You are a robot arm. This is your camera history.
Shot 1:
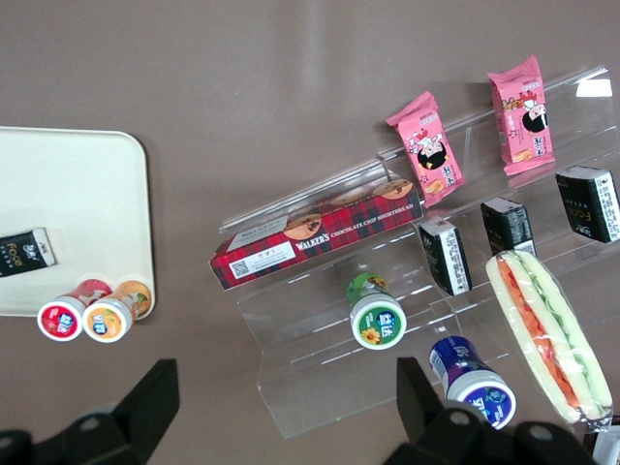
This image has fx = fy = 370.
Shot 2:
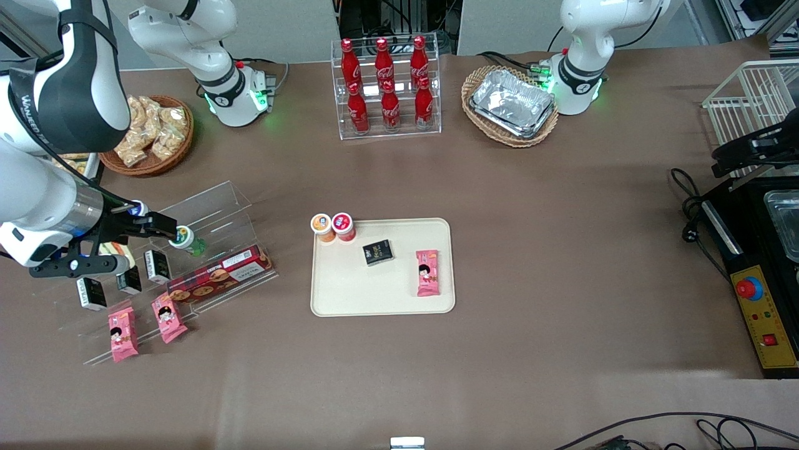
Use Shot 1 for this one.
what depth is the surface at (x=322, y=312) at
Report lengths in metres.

0.550m

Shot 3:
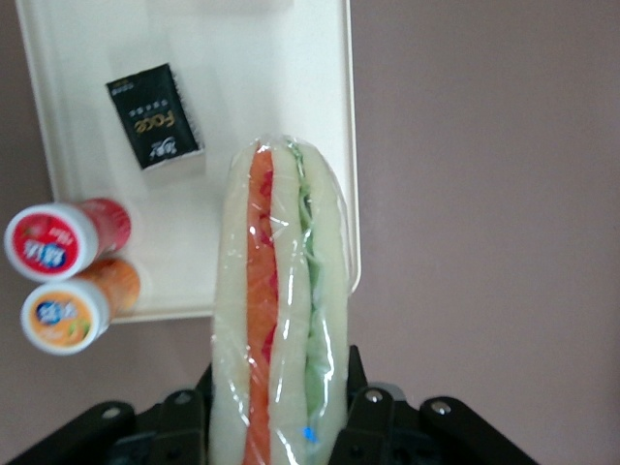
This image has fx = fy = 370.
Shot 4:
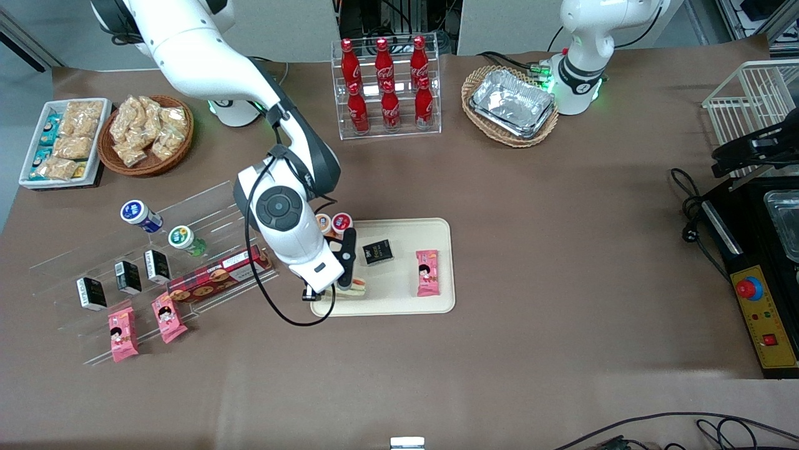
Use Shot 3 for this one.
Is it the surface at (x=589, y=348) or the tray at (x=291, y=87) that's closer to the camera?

the tray at (x=291, y=87)

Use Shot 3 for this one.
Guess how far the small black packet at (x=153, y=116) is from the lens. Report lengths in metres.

0.297m

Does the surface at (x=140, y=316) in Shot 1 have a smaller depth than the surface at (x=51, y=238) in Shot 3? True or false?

false

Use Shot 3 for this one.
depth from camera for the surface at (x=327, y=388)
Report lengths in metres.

0.124m

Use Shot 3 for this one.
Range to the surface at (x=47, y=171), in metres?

0.328m

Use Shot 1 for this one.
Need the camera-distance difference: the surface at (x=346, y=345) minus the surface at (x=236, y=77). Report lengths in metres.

0.092m

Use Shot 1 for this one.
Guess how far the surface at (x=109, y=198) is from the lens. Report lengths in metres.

0.506m

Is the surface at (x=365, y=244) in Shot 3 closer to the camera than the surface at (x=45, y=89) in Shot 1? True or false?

true

